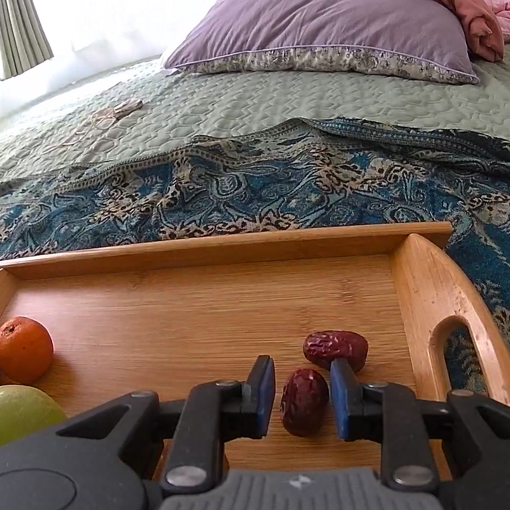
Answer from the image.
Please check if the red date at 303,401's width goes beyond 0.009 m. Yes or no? yes
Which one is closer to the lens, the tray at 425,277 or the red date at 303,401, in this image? the red date
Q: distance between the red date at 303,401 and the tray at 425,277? roughly 9.8 cm
